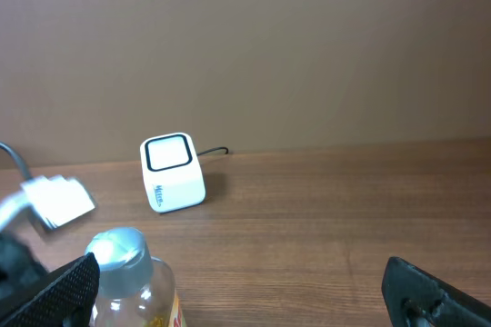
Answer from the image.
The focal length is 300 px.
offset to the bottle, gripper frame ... 53mm left, then 57mm down, then 36mm forward
